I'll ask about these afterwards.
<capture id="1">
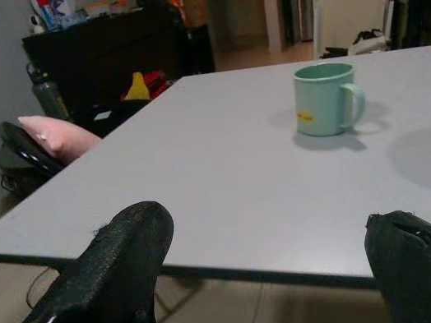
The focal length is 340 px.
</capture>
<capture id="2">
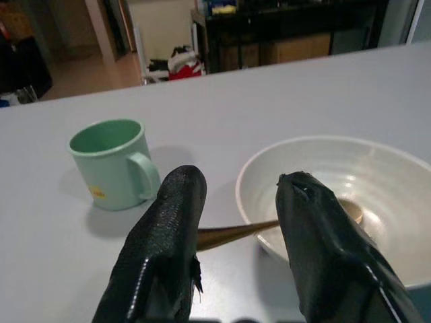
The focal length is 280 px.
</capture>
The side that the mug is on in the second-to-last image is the right.
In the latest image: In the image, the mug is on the left.
